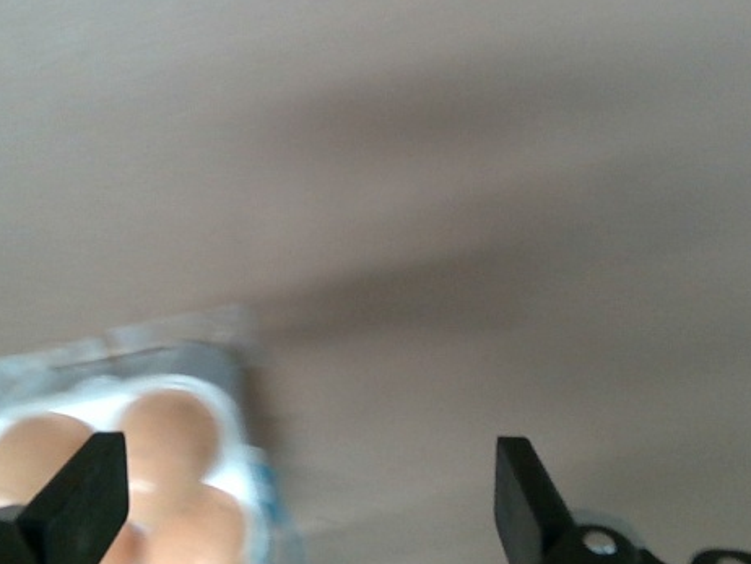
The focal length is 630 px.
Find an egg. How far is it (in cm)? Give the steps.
Position in the image: (168, 426)
Endpoints: (164, 391), (179, 510)
Span in pixels = √((179 - 164)² + (510 - 391)²) = 120 px
Physical span ≈ 4.4 cm
Distance = focal length × physical span / span in pixels = 630 × 4.4 / 120 = 23.1 cm
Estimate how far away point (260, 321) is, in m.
0.266
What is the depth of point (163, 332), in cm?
26.4
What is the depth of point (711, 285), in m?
0.278
